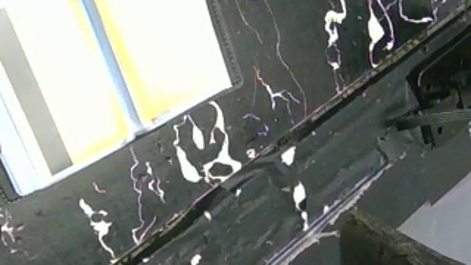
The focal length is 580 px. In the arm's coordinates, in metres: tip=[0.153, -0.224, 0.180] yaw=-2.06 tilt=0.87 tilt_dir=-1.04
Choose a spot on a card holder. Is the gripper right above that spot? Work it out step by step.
Card holder: pixel (74, 56)
Going straight down, the gripper lands at: (1, 134)
Gap right in the picture ≈ 0.038 m
Gap up in the picture ≈ 0.036 m
Picture right, in the arm's axes = (cos(yaw), sin(yaw)) = (cos(-2.06), sin(-2.06)) = (-0.470, -0.883)
Picture up, in the arm's axes = (-sin(yaw), cos(yaw)) = (0.883, -0.470)
Move = gap right × picture right + gap up × picture up = 0.038 × (-0.470, -0.883) + 0.036 × (0.883, -0.470) = (0.014, -0.050) m
Goal = tip + move = (0.153, -0.224) + (0.014, -0.050) = (0.167, -0.274) m
Length of the move = √(0.014² + (-0.050)²) = 0.052 m
Lined up (within 0.02 m)? 0.052 ≥ 0.02, so no
